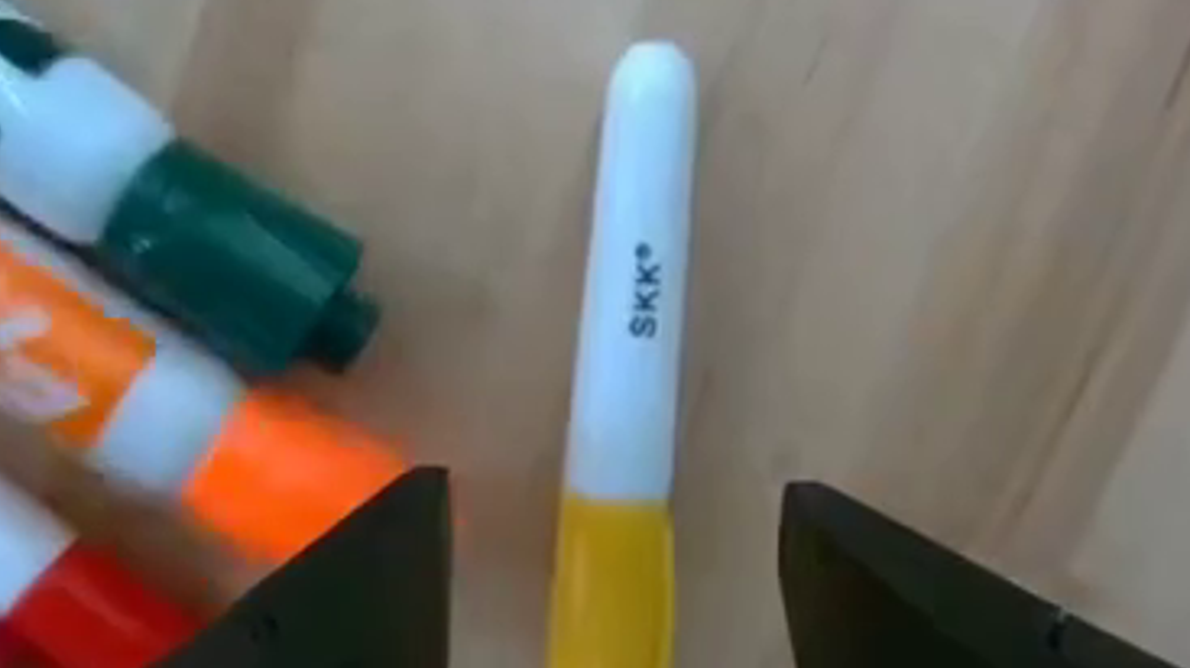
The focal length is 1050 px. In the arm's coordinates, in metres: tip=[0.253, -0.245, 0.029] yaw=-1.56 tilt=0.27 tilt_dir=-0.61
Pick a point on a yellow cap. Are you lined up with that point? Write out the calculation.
Yellow cap: at (611, 640)
Where the gripper would land: (599, 493)
Gap right in the picture ≈ 0.002 m
Gap up in the picture ≈ -0.018 m
Picture right, in the arm's axes = (cos(yaw), sin(yaw)) = (cos(-1.56), sin(-1.56)) = (0.011, -1.000)
Picture up, in the arm's axes = (-sin(yaw), cos(yaw)) = (1.000, 0.011)
Move = gap right · picture right + gap up · picture up = 0.002 · (0.011, -1.000) + (-0.018) · (1.000, 0.011) = (-0.018, -0.002) m
New position = tip + move = (0.253, -0.245) + (-0.018, -0.002) = (0.235, -0.247) m
Length of the move = √((-0.018)² + (-0.002)²) = 0.018 m
Lined up (within 0.02 m)? 0.018 < 0.02, so yes
